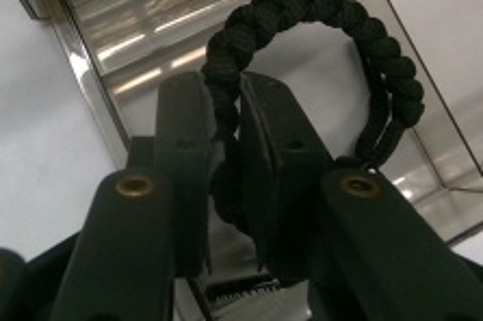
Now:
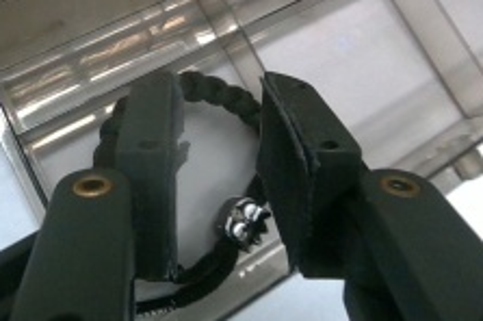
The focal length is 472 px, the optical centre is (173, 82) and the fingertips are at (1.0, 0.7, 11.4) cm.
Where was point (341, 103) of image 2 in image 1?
[478, 53]
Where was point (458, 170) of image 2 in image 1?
out of view
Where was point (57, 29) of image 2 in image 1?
out of view
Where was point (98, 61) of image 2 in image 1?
[177, 4]
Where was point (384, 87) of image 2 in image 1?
out of view
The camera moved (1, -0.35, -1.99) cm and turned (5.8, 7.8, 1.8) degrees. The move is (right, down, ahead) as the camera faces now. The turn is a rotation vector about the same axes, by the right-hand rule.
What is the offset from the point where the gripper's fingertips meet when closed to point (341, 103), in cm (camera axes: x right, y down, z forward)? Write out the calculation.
Same point in image 1: (478, 53)
Lens distortion: small
Corrected for the turn = (478, 53) rotated by (-5.8, -7.8, -1.8) degrees = (393, 93)
Disparity in x = 393 − 341 = 52 px
Pixels from centre = 393 − 173 = 220 px
Depth = (focal length × move right − pixels from centre × move ahead) / disparity = (472 × 1 − 220 × (-1.99)) / 52 = (472 − (-437.8)) / 52 = 909.8 / 52 = 17.5 cm
Right of the camera = (x − centre x) × depth / focal length = (341 − 173) × 17.5 / 472 = 6.2 cm
Down from the camera = (y − centre y) × depth / focal length = (103 − 82) × 17.5 / 472 = 0.8 cm
From the fingertips = (right, down, depth) − fingertips = (6.2, 0.8, 17.5) − (1.0, 0.7, 11.4) = (5.2, 0.1, 6.1) cm
Between the fingers? no
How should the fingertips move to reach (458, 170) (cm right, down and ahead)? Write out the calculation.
Same point in image 1: out of view, so can't triangulate
Depth ≈ 15.0 cm
Right of the camera = (x − centre x) × depth / focal length = (458 − 173) × 15.0 / 472 = 9.1 cm
Down from the camera = (y − centre y) × depth / focal length = (170 − 82) × 15.0 / 472 = 2.8 cm
From the fingertips = (right, down, depth) − fingertips = (9.1, 2.8, 15.0) − (1.0, 0.7, 11.4) = (8.1, 2.1, 3.6) cm
Between the fingers? no
